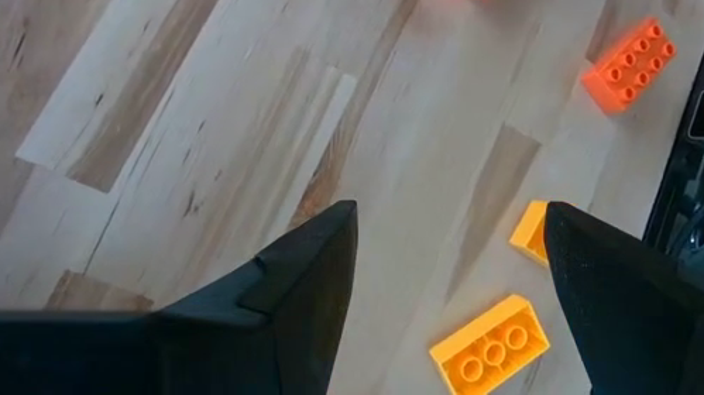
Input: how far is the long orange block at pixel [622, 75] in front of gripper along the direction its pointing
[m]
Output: About 0.205 meters
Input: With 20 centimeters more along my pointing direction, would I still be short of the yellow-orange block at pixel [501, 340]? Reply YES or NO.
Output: NO
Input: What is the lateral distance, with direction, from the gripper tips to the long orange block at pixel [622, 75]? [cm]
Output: Right: 12.6 centimeters
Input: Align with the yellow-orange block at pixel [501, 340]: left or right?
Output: Right
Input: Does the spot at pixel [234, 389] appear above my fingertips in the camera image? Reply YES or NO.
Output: NO
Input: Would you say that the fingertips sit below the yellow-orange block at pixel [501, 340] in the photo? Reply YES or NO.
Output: NO
